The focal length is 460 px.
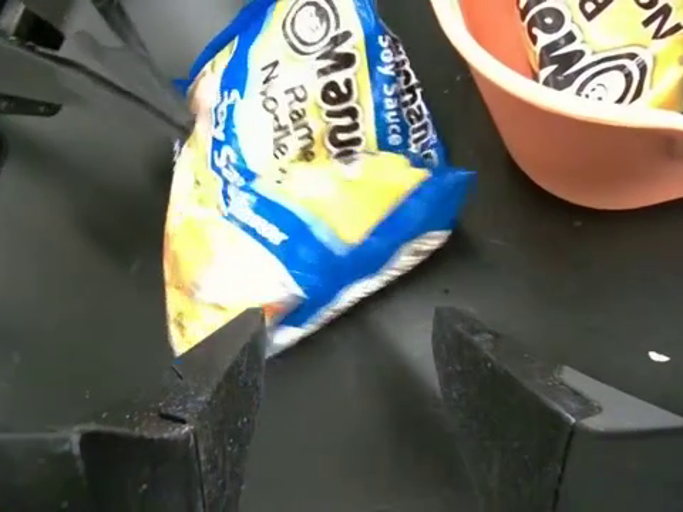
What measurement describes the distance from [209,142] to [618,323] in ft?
0.466

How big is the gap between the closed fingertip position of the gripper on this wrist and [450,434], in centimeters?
5.4

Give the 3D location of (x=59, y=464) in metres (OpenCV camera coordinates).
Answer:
(-0.021, 0.016, 0.033)

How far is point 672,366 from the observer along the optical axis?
12.6 centimetres

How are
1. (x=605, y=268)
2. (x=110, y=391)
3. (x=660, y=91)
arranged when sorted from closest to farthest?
(x=660, y=91) < (x=605, y=268) < (x=110, y=391)

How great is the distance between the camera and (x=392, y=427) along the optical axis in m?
0.147

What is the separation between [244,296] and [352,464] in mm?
63

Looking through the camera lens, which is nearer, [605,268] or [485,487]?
[485,487]

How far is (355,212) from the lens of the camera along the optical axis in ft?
0.463

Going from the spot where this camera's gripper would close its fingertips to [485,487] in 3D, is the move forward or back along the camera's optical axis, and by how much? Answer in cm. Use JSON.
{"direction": "back", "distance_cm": 2.3}

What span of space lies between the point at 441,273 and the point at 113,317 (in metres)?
0.149

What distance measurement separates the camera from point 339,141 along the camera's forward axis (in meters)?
0.146

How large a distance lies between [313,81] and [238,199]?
45 millimetres

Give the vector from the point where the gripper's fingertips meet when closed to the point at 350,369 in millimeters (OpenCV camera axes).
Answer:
(-1, 20, 48)

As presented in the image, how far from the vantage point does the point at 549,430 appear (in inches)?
2.65

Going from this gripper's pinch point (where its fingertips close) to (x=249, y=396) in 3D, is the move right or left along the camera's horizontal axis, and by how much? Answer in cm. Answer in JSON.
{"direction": "left", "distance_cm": 2.1}

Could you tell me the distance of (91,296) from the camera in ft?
0.711

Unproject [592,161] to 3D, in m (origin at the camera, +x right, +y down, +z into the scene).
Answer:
(0.054, -0.021, 0.103)

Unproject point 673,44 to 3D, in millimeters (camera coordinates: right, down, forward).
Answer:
(76, -49, 110)

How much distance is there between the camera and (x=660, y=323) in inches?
5.09

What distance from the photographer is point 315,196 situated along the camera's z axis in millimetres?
145

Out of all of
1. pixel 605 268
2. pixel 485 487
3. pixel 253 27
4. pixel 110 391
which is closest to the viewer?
pixel 485 487

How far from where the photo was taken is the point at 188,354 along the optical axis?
3.09 inches

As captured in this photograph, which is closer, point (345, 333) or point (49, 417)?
point (345, 333)

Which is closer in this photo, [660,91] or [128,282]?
[660,91]

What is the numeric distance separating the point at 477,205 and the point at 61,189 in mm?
226
